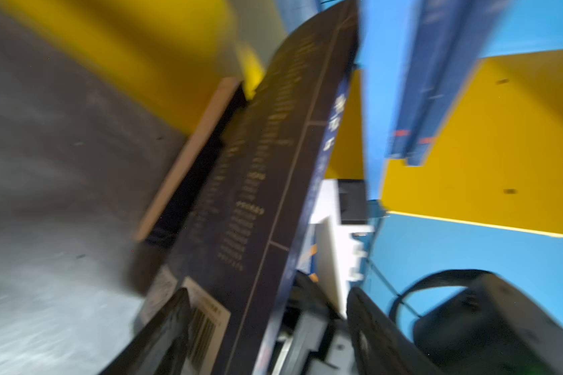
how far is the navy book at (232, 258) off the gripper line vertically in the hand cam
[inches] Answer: Up 0.6 in
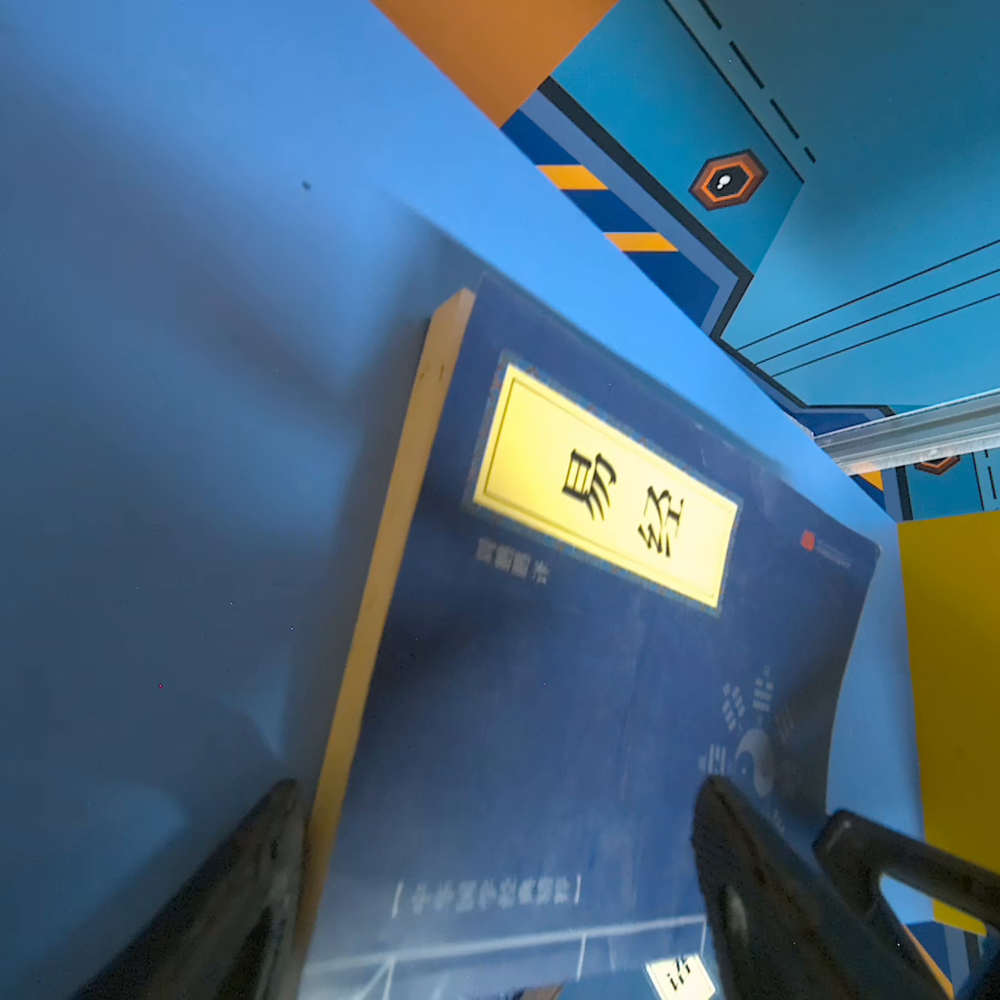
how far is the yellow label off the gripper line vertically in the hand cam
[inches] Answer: Up 1.1 in
